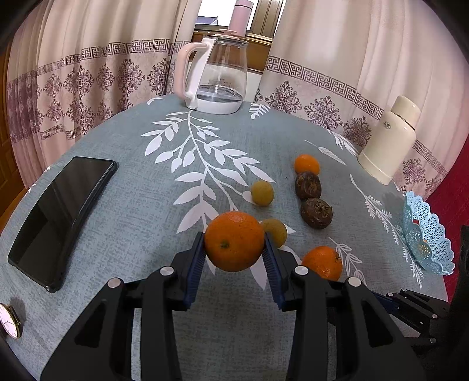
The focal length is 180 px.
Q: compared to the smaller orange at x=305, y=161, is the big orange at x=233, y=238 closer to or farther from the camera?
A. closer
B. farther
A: A. closer
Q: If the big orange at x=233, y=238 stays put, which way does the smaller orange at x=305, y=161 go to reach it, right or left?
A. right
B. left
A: B. left
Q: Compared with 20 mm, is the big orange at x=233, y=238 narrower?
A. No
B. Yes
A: A. No
